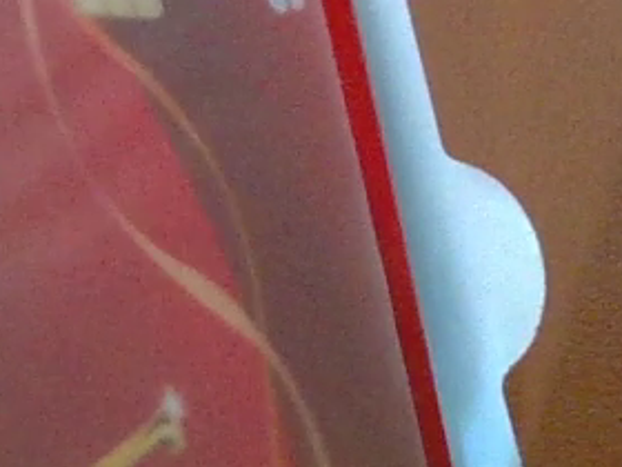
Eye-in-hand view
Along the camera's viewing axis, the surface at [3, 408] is 5.8 cm out.
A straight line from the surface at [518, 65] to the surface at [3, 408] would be 6.0 cm long.
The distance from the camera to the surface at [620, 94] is 8.6 cm.
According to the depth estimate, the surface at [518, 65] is 9.1 cm from the camera.
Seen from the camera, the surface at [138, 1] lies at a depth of 7.2 cm.
